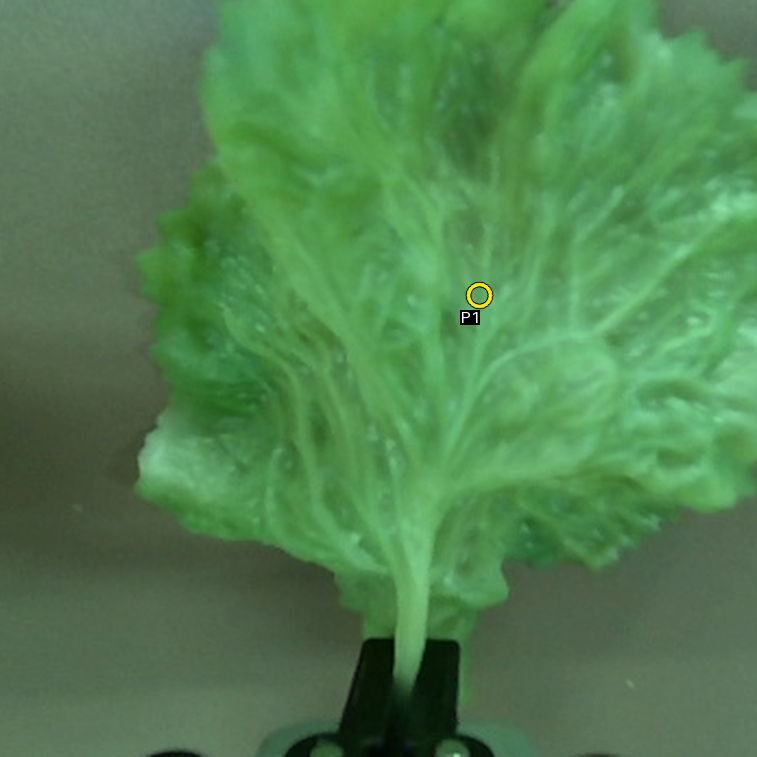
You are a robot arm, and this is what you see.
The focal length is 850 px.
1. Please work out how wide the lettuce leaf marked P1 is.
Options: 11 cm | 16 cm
11 cm
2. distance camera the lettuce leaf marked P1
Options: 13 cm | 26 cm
13 cm
